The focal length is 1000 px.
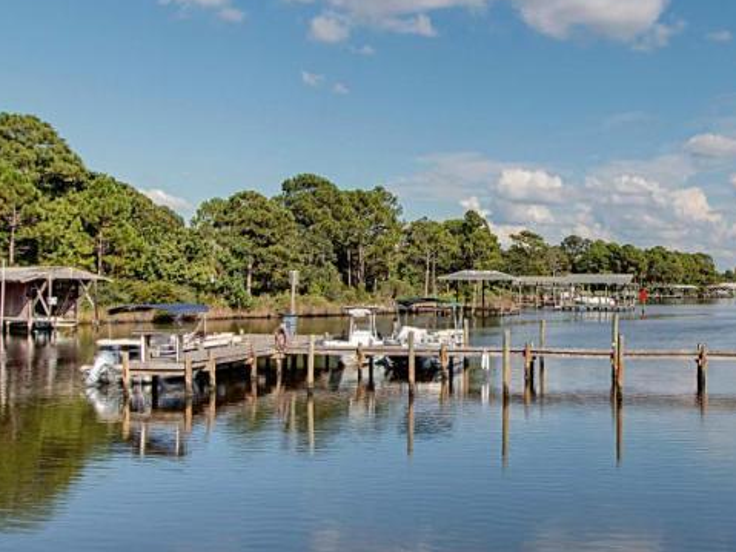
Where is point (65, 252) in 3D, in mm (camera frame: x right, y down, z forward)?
(-18808, -1331, 68463)

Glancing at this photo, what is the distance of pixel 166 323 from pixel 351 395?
35.4m

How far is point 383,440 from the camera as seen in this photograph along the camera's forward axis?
79.7 feet

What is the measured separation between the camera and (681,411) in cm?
2824

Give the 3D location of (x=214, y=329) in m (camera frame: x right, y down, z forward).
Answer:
(-8.80, 3.32, 62.29)

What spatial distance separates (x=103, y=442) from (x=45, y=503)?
6.40 meters

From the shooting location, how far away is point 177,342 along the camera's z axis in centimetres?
3489

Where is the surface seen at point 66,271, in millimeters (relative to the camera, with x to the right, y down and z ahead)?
(-15380, -125, 56215)

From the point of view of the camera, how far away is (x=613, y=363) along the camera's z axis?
33.2 metres

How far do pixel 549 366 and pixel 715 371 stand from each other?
23.4 feet

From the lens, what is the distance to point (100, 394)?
32969 millimetres

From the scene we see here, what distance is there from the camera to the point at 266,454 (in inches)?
892

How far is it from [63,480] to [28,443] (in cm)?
448

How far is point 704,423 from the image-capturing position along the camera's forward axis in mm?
25833

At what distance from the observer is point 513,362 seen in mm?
44098

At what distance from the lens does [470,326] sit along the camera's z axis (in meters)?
77.6

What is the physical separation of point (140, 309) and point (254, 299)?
11.7 metres
